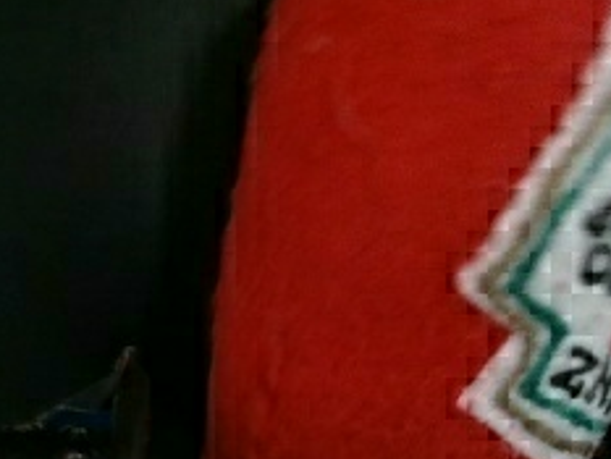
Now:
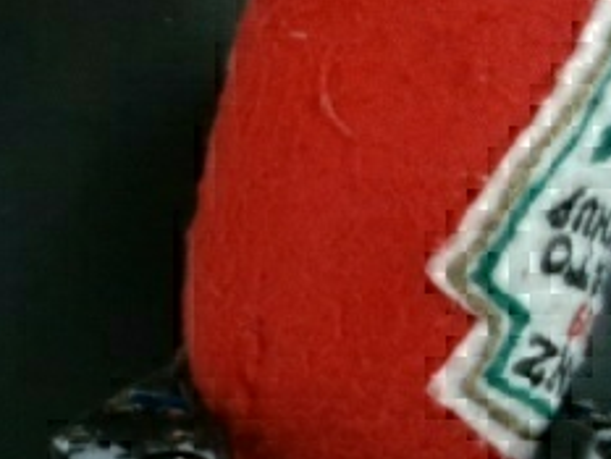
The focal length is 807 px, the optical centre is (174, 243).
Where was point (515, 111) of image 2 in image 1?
moved
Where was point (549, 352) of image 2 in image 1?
moved
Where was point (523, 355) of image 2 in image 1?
moved
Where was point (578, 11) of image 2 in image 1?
moved
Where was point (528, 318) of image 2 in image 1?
moved
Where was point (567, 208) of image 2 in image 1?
moved
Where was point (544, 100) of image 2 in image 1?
moved
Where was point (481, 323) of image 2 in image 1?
moved
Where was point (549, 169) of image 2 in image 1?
moved
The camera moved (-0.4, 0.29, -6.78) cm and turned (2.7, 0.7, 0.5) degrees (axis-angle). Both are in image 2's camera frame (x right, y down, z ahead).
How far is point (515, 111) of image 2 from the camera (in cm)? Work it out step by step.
In image 1: it moved, so can't triangulate
Depth by eye ≈ 11.5 cm
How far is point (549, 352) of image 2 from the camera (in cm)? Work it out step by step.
In image 1: it moved, so can't triangulate
Depth by eye ≈ 12.6 cm
